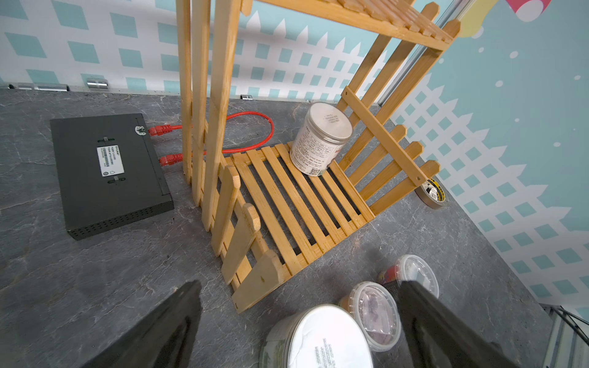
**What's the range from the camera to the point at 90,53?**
33.1 cm.

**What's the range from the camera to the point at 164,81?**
41.5 cm.

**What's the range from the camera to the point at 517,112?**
53.3 cm.

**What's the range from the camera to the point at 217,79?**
13.3 cm.

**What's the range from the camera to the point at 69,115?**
30.2 cm.

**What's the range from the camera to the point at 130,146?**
28.8 cm.

